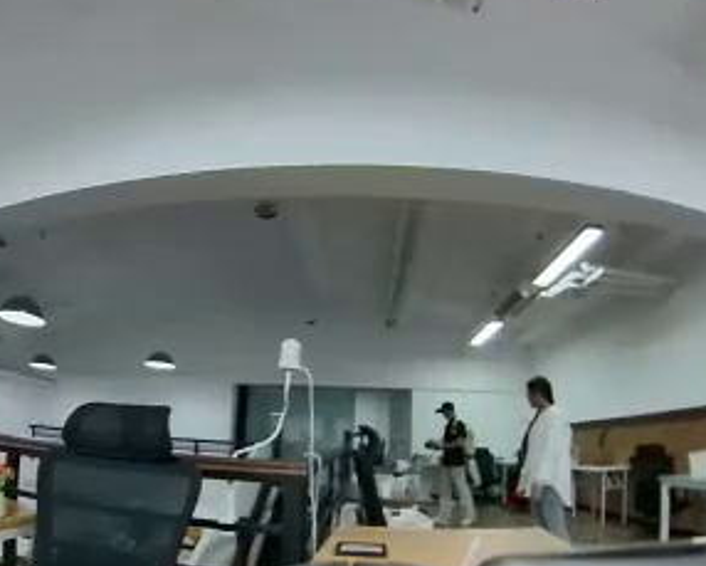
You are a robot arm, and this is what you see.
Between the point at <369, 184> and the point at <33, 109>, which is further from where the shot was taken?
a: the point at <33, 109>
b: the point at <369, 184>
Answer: a
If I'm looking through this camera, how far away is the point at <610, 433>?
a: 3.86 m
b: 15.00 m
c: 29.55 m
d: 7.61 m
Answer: a
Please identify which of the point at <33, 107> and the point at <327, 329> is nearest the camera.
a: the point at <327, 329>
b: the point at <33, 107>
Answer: b
